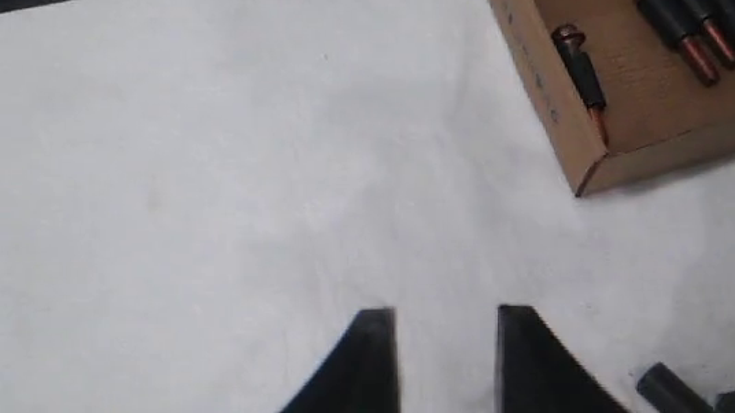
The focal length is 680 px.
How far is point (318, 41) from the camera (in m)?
0.402
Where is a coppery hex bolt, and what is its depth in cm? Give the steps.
Position in the image: (656, 0)
Endpoints: (665, 43), (694, 18)
Size in pixels = √((694 - 665)² + (43 - 18)²) = 38 px
Physical size ≈ 2.2 cm
Depth = focal length · physical size / size in pixels = 680 · 2.2 / 38 = 39.4 cm
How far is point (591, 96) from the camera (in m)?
0.387
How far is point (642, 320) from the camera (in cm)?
33.9
